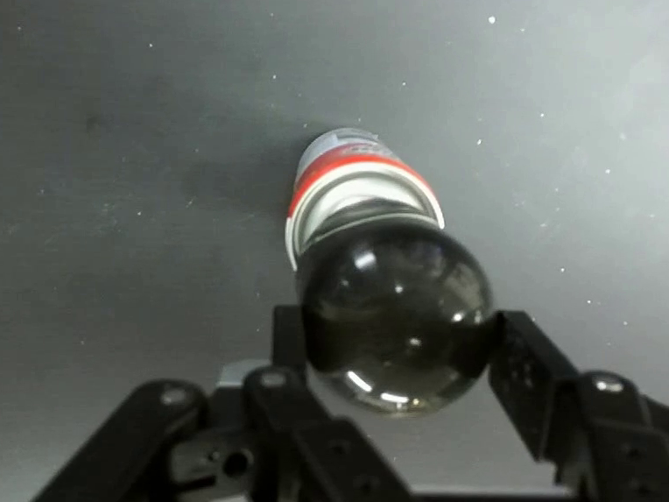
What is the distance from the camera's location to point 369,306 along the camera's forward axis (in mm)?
153

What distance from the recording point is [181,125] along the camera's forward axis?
0.341m

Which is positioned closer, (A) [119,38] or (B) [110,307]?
(A) [119,38]

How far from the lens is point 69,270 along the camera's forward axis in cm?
36.1

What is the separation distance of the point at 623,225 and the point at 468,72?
4.75 inches

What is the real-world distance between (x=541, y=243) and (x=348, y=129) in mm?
126

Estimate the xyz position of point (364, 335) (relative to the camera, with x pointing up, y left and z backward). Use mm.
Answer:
(-20, -7, -153)

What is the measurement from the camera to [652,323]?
1.252 ft

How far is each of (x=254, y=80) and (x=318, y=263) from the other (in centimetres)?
19.8

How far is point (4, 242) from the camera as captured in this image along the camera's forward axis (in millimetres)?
355

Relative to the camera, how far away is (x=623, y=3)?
0.333m

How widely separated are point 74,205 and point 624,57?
300mm

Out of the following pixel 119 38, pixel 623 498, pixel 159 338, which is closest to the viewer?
pixel 623 498

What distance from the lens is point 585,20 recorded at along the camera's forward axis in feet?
1.099

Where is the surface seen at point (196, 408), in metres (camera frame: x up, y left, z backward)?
(-0.028, 0.024, -0.111)

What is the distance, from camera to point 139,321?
1.220 feet

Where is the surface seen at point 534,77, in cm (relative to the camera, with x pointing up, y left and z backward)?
(8.9, -10.2, -34.1)

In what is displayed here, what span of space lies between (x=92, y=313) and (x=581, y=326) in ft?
0.936

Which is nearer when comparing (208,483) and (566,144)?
(208,483)

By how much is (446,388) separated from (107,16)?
26.8 cm

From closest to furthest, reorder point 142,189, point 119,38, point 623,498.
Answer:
point 623,498
point 119,38
point 142,189

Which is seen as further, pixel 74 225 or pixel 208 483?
pixel 74 225

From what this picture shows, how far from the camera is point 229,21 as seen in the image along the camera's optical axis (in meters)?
0.328
